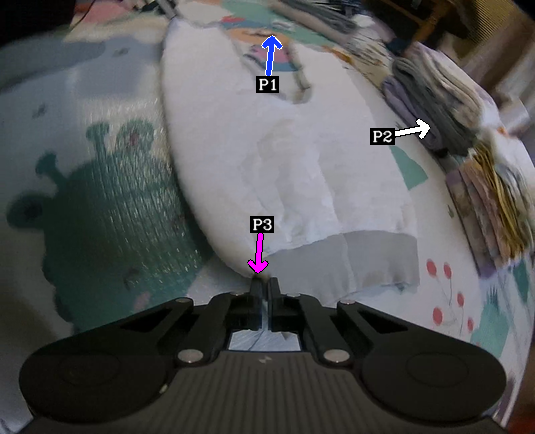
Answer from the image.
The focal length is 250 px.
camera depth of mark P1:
16.2 in.
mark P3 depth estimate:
5.8 in.
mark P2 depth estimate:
15.9 in.
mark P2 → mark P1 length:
14.6 in.
